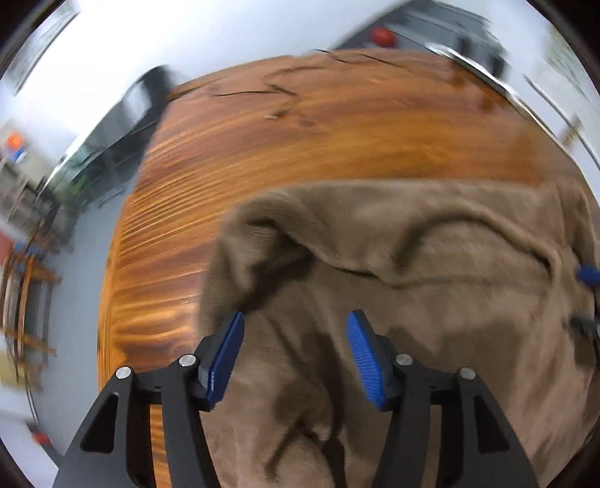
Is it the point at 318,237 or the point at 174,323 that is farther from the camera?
the point at 174,323

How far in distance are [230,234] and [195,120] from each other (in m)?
0.362

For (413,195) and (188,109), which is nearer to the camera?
(413,195)

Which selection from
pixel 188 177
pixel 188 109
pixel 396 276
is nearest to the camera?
pixel 396 276

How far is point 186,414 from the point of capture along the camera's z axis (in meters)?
0.049

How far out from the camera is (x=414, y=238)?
183mm

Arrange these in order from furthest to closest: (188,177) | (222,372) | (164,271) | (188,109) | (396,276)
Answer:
(188,109) → (188,177) → (164,271) → (396,276) → (222,372)

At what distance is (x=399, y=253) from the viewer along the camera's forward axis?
7.06 inches

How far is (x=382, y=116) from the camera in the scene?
0.280 meters

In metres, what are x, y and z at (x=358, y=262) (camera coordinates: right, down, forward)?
(0.052, 0.005, 0.185)

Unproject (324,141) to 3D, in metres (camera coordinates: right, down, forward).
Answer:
(0.038, -0.151, 0.276)

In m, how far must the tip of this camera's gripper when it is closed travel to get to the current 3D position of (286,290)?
0.063

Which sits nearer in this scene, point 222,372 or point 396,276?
point 222,372

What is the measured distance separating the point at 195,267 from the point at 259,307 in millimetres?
99

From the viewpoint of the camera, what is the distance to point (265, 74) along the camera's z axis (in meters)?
0.417

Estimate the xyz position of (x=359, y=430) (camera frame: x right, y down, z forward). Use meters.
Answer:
(0.048, 0.133, 0.134)

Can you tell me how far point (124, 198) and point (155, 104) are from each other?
87.7 cm

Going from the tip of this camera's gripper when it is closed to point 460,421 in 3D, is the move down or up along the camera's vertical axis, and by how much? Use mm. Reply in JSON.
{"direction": "down", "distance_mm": 17}

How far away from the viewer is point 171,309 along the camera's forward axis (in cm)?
22.4

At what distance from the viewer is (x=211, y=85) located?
1.519ft

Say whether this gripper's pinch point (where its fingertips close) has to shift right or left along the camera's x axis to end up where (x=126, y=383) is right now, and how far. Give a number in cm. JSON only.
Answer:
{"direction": "left", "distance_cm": 5.8}

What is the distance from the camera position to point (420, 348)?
15.1 cm

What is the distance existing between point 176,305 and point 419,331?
0.783 ft

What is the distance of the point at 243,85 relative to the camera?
1.349ft

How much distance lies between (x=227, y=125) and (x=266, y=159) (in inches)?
5.59

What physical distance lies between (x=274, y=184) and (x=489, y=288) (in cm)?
25.4

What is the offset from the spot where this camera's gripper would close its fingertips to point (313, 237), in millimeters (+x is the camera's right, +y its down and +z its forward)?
(15, -50, 58)
